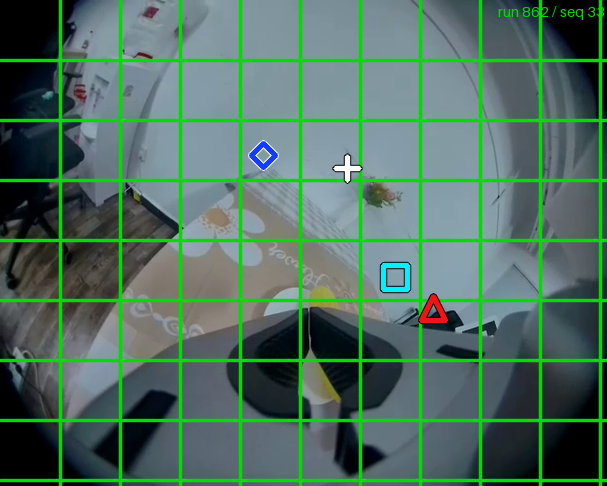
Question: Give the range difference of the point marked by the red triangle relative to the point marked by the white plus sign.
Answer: The point marked by the red triangle is farther by 96.0 centimeters.

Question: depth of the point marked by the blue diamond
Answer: It's roughly 61.8 centimeters from the lens.

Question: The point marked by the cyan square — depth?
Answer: The camera is 115.0 centimeters from the point marked by the cyan square.

